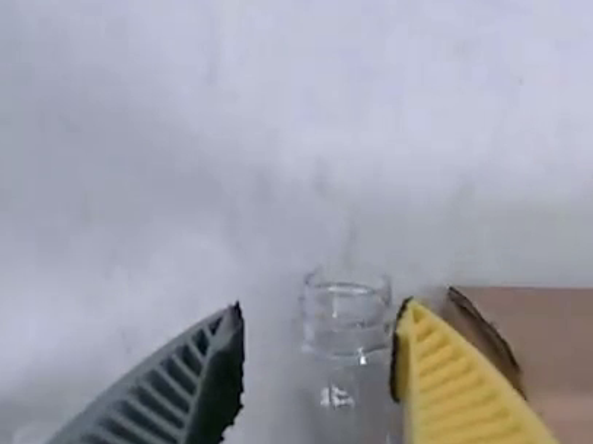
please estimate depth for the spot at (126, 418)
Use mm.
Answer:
101 mm
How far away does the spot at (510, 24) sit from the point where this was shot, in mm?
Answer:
145 mm
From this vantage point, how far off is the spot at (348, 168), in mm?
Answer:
150 mm
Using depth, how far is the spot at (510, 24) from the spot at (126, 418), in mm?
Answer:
113 mm
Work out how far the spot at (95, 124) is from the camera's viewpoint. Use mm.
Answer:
147 mm
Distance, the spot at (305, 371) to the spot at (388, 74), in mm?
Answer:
73 mm
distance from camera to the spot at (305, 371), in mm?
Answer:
159 mm
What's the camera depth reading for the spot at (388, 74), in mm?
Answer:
146 mm
